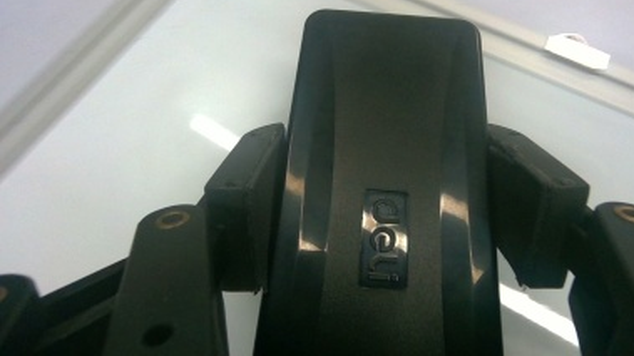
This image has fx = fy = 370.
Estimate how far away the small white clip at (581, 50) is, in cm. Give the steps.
Real size ≈ 2.3 cm
Edge pixels: (549, 37), (608, 61)
Apparent size = √((608 - 549)² + (61 - 37)²) = 64 px
Depth = focal length × real size / apparent size = 370 × 2.3 / 64 = 13.3 cm
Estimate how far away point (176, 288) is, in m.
0.050
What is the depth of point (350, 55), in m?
0.091
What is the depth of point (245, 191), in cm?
6.4
